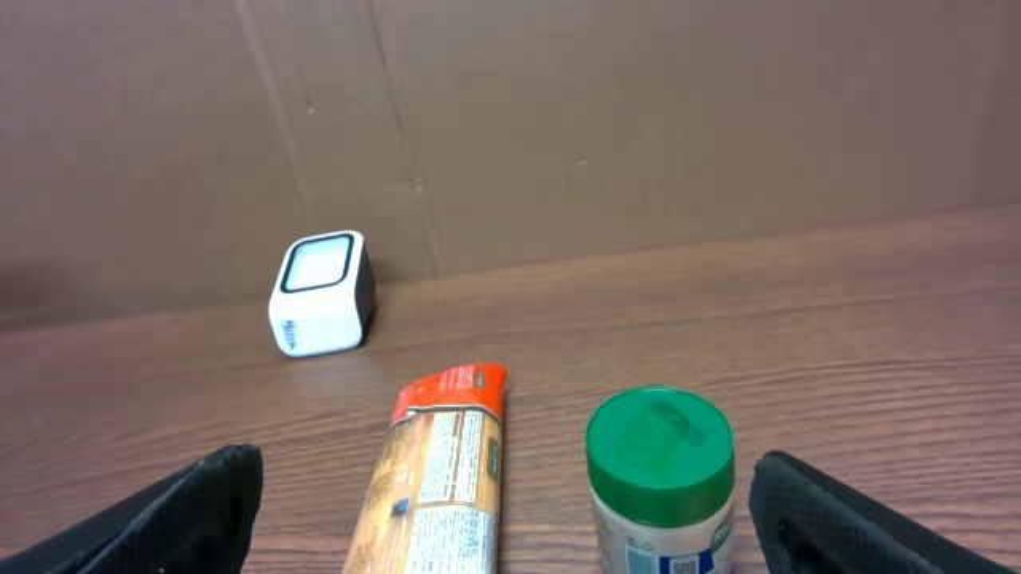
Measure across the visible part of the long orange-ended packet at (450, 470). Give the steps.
Actual span ≈ 7.9 cm
Edges: (376, 467), (499, 472)
Apparent span = √((499 − 376)² + (472 − 467)²) = 123 px
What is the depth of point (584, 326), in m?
0.493
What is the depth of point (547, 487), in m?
0.327
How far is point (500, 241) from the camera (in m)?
0.634
